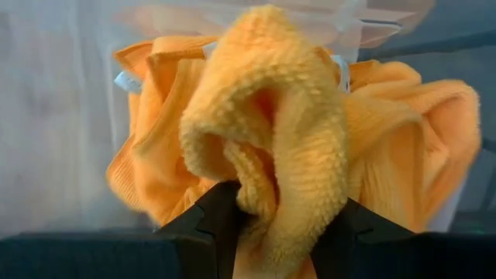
Q: At what distance from the camera does the orange cloth at column 262, row 107 appear?
A: The depth of the orange cloth at column 262, row 107 is 7.3 cm.
Q: wrist camera vertical offset from the tool axis to the orange cloth at column 262, row 107
A: The tool-frame vertical offset from the gripper line to the orange cloth at column 262, row 107 comes out to 4.0 cm up.
Q: Where does the orange cloth at column 262, row 107 sit laterally compared with the fingertips?
A: I need to move sideways to line up with the orange cloth at column 262, row 107, and the move is 0.6 cm to the left.
